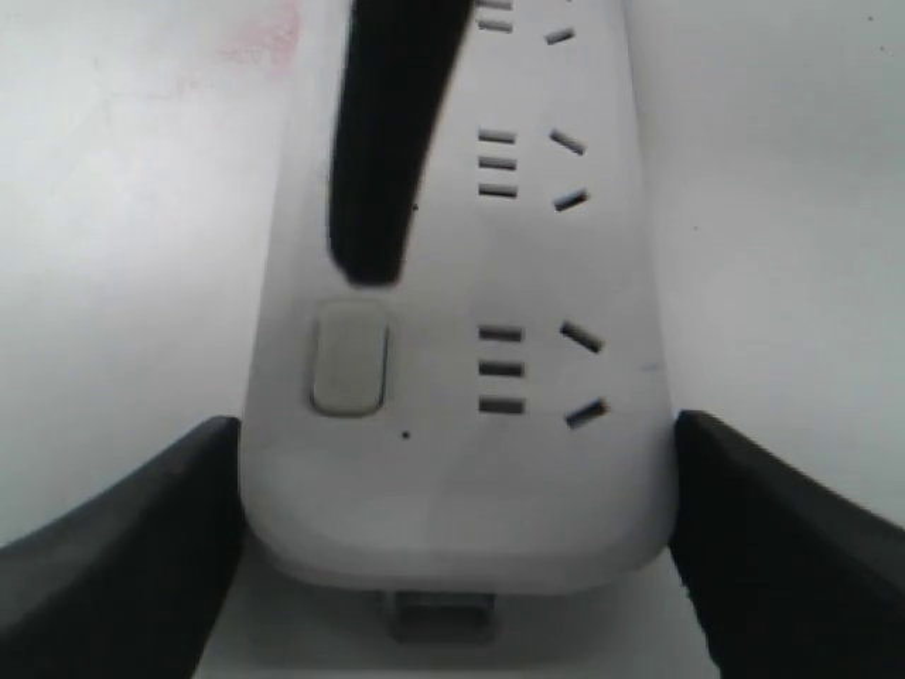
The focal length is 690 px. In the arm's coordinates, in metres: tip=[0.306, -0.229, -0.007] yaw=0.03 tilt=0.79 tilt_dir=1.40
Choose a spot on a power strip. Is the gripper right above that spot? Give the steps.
Power strip: pixel (467, 468)
Going straight down, the gripper lands at: (459, 493)
Offset right in the picture ≈ -0.003 m
Offset up in the picture ≈ 0.000 m
Picture right, in the arm's axes = (cos(yaw), sin(yaw)) = (cos(0.03), sin(0.03)) = (1.000, 0.030)
Picture up, in the arm's axes = (-sin(yaw), cos(yaw)) = (-0.030, 1.000)
Move = offset right × picture right + offset up × picture up = -0.003 × (1.000, 0.030) + 0.000 × (-0.030, 1.000) = (-0.003, 0.000) m
New position = tip + move = (0.306, -0.229) + (-0.003, 0.000) = (0.303, -0.229) m
Length of the move = √((-0.003)² + 0.000²) = 0.003 m
Lined up (within 0.02 m)? 0.003 < 0.02, so yes
